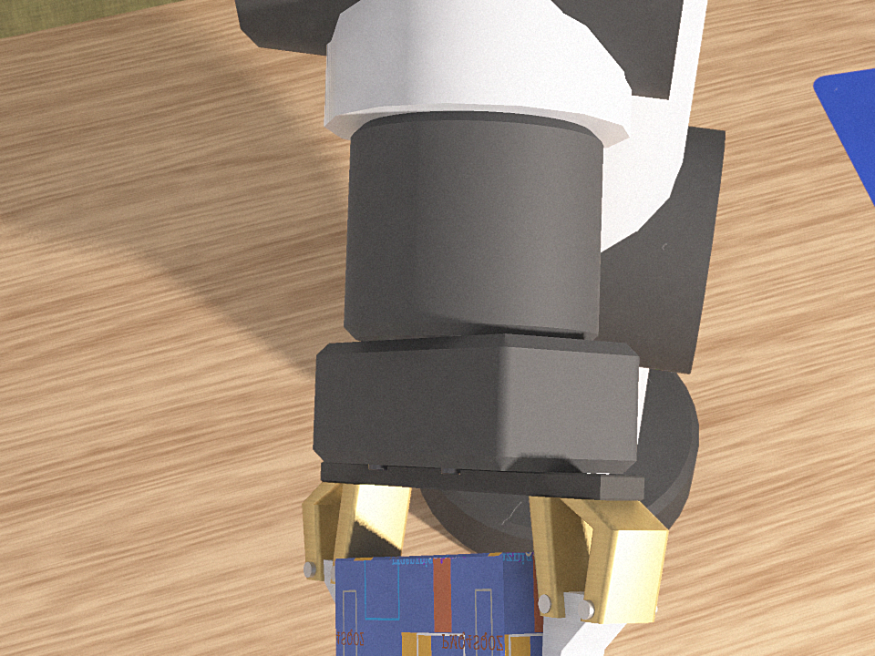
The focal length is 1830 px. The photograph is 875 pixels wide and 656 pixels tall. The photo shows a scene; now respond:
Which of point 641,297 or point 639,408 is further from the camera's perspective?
point 639,408

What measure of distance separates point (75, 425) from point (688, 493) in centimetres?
31.1

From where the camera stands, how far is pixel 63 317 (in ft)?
3.215

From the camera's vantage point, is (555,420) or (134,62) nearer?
(555,420)

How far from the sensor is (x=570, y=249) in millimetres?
466

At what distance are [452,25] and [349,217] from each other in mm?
61

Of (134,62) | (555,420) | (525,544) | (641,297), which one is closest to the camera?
(555,420)

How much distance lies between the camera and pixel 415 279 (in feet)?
1.504

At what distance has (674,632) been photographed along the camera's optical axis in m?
0.857

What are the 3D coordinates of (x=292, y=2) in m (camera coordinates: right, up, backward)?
(-0.038, 0.084, -0.474)

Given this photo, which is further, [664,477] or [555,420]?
[664,477]

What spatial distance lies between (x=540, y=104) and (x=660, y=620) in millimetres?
458

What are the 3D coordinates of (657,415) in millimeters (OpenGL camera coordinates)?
(108, -43, -896)

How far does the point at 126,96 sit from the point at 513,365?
2.297 ft

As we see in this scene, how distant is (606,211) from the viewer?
72.4 cm

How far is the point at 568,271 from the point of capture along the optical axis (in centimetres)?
46.5

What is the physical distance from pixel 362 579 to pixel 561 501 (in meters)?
0.079

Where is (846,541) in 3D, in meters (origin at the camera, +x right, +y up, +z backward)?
(0.199, -0.104, -0.891)

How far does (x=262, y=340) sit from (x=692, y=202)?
0.307 meters

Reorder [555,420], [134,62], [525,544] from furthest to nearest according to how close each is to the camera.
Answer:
1. [134,62]
2. [525,544]
3. [555,420]

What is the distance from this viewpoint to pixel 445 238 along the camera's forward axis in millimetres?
456

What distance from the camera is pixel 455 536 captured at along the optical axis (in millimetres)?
885

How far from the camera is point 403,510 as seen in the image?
52.2 centimetres
